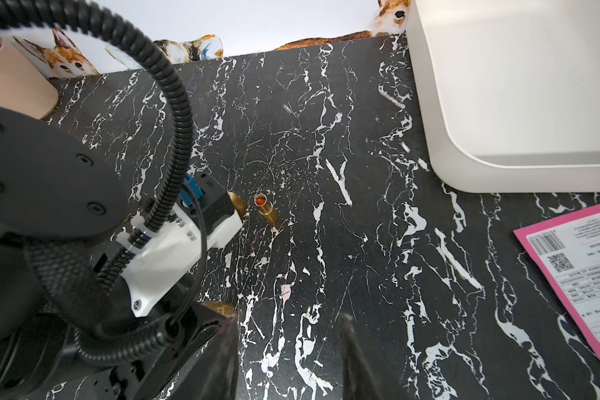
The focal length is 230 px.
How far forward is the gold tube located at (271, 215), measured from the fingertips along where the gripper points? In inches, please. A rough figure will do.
8 in
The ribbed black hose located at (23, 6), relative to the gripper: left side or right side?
Left
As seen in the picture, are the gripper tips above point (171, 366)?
Yes
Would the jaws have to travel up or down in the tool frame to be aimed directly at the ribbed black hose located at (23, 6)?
Up
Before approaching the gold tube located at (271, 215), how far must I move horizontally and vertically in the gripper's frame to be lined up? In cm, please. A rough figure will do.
3 cm to the left; 7 cm down
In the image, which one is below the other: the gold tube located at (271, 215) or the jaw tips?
The jaw tips
